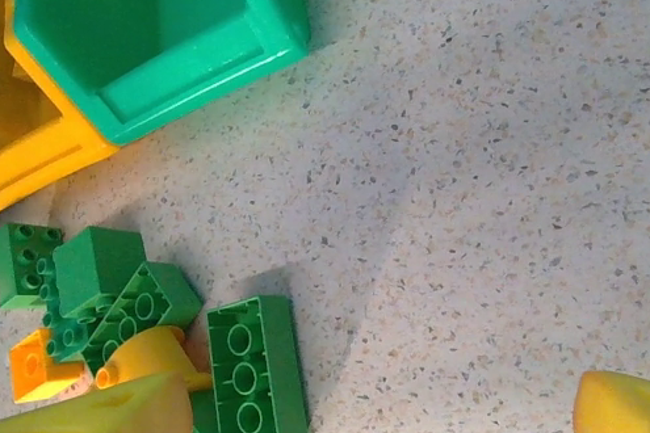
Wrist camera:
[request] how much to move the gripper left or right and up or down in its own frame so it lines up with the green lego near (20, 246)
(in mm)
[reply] 210mm to the left / 80mm down
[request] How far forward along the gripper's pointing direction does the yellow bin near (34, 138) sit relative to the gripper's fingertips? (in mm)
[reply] 195mm
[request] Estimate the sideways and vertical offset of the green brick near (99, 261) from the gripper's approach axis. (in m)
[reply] 0.141m to the left / 0.066m down
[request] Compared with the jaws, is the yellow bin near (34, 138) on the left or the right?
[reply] Left
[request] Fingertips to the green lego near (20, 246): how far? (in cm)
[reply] 29.5cm
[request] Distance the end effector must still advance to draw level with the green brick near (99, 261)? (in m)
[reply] 0.151m
